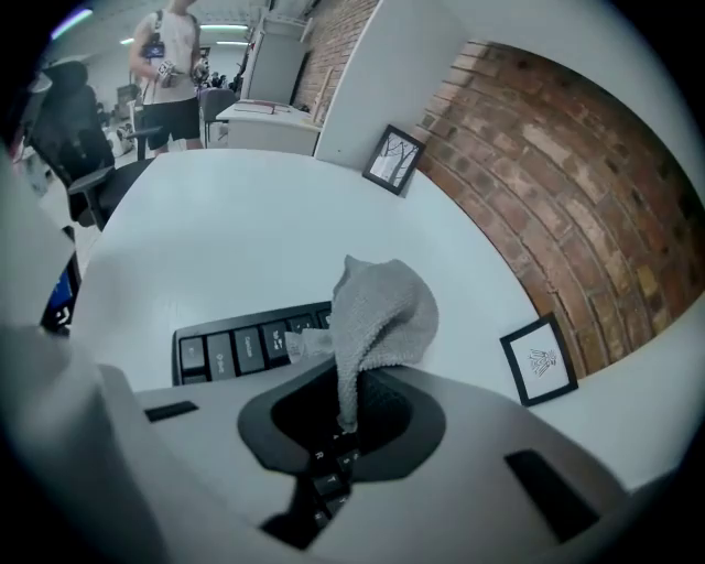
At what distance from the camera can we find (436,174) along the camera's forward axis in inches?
16.12

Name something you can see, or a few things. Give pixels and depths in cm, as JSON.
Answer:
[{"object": "bunched cloth", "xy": [380, 314], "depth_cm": 9.5}]

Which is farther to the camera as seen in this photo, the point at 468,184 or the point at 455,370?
the point at 468,184

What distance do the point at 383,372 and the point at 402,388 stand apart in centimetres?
1.7

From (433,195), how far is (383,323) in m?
0.395

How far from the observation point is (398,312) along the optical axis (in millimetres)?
98

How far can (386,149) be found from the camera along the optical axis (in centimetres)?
36.2

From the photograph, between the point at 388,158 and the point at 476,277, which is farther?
the point at 388,158

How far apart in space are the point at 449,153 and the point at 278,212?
0.479 meters

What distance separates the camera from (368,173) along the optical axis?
394mm

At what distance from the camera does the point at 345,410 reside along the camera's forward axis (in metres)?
0.086

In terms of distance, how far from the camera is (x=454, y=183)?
1.228 ft

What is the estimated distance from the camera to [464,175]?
34.6 cm

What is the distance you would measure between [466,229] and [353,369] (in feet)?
1.218

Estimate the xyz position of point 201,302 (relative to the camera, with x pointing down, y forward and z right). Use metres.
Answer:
(0.021, 0.110, -0.125)

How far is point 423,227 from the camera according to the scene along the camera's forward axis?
363 mm

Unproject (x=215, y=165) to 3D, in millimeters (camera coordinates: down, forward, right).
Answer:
(-197, 211, -240)

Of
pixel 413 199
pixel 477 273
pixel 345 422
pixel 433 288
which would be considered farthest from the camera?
pixel 413 199
